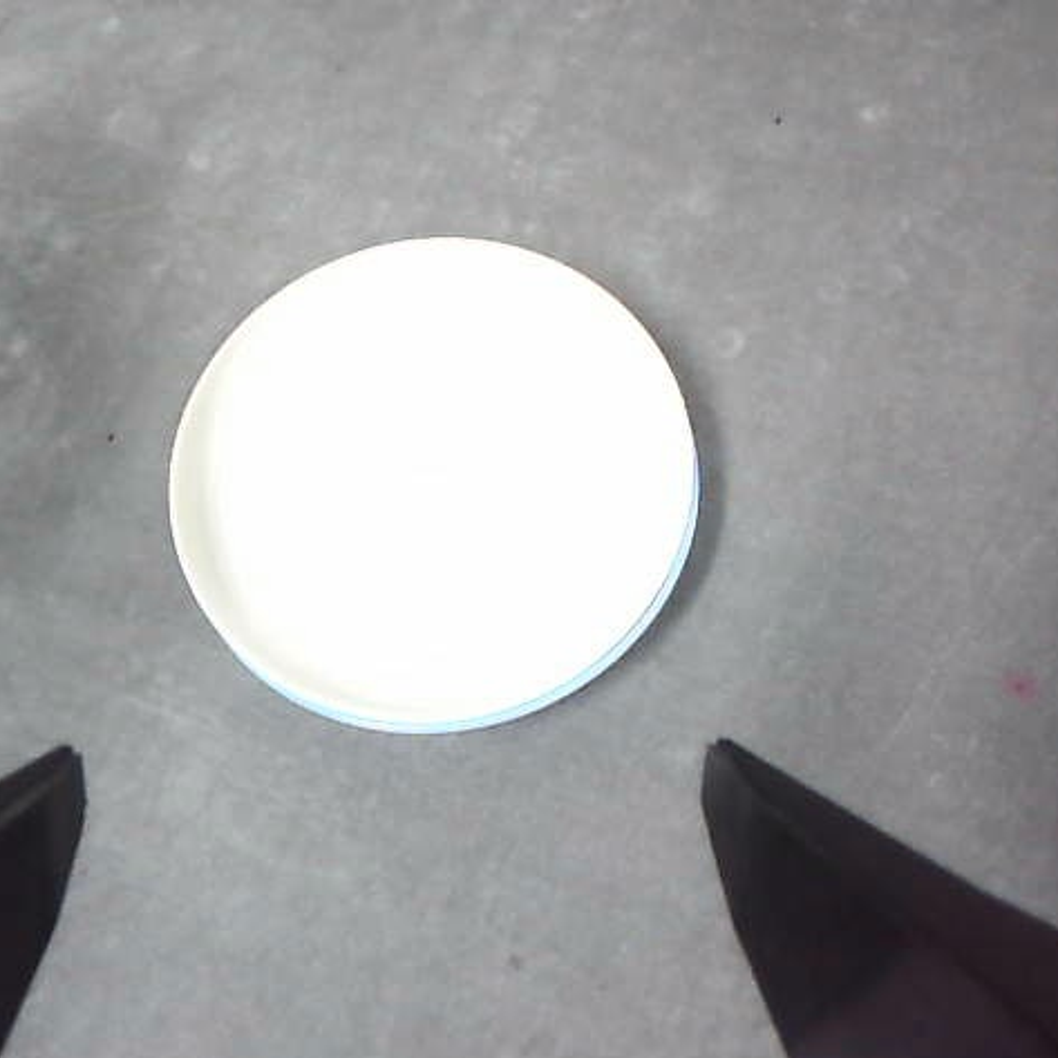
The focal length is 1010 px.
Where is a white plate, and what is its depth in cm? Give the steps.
Location: (432, 490)
Edge pixels: (193, 588), (674, 382)
Apparent size = sqrt((674 - 193)^2 + (588 - 382)^2) = 523 px
True size: about 20.2 cm
Depth = focal length * true size / apparent size = 1010 * 20.2 / 523 = 39.0 cm
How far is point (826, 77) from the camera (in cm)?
47.3
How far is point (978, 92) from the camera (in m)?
0.452
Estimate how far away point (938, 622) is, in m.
0.355
